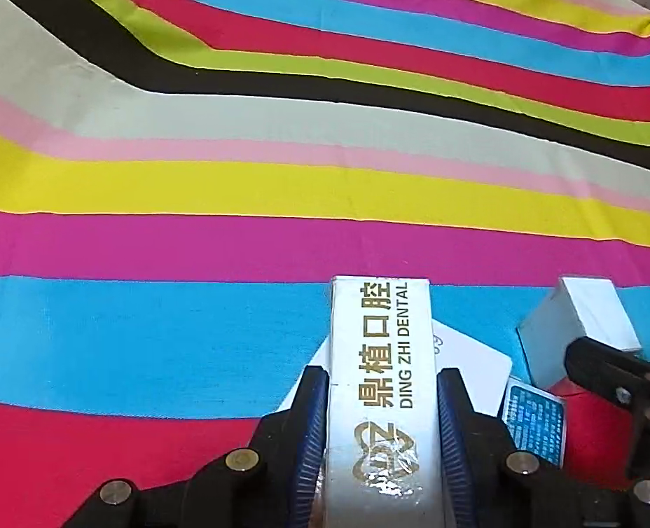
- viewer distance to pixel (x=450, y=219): 25.1 cm
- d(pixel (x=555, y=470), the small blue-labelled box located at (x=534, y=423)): 8.3 cm
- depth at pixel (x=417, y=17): 44.6 cm
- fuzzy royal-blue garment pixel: Fuzzy royal-blue garment not found
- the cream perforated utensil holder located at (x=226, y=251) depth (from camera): Cream perforated utensil holder not visible
